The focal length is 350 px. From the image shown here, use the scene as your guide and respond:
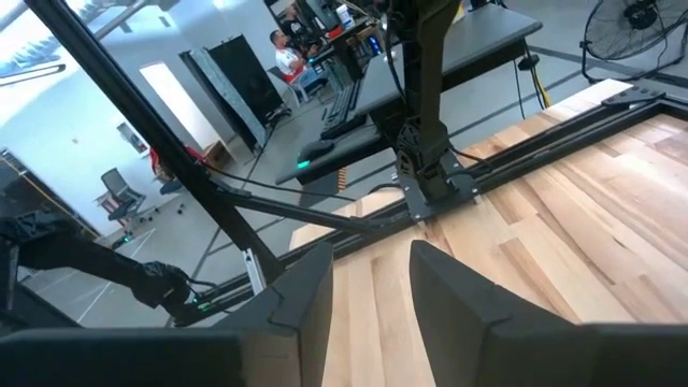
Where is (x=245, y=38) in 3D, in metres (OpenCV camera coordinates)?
(-1.510, -2.506, 5.511)

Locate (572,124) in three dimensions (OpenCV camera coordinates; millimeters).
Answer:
(409, -127, 610)

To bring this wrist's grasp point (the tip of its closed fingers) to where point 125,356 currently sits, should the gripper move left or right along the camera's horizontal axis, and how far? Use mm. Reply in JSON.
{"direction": "left", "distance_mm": 32}

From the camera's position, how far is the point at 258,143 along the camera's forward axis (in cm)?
557.9

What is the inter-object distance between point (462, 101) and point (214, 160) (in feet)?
12.862

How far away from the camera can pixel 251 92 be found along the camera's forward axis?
5.669 metres

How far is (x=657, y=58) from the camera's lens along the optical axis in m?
2.150

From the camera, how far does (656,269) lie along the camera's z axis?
0.372m

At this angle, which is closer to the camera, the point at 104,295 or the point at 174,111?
the point at 104,295

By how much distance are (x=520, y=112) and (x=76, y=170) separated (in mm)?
5421

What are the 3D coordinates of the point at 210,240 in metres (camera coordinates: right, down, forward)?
(-1.342, 0.455, 3.578)

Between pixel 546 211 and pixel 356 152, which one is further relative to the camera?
pixel 356 152

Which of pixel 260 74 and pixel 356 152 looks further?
pixel 260 74

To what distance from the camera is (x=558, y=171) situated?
0.564m

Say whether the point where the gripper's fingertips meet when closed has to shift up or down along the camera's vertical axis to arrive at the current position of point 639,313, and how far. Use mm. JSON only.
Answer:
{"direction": "down", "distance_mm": 100}

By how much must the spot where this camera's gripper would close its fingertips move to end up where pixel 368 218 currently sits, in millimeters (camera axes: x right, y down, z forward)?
(44, 27, 588)

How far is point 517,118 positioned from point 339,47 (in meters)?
1.955

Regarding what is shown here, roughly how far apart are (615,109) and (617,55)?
2.141 metres

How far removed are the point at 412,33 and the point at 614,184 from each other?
14.25 inches

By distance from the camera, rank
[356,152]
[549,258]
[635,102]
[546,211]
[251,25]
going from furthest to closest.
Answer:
[251,25] → [356,152] → [635,102] → [546,211] → [549,258]

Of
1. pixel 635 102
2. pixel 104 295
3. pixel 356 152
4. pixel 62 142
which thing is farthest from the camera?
pixel 62 142

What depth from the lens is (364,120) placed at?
104.1 cm

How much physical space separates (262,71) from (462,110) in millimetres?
3839

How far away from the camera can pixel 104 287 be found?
3971 millimetres

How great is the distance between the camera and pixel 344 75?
3915 millimetres

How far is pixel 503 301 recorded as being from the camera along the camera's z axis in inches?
2.63

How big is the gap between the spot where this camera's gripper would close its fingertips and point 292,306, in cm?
4.9
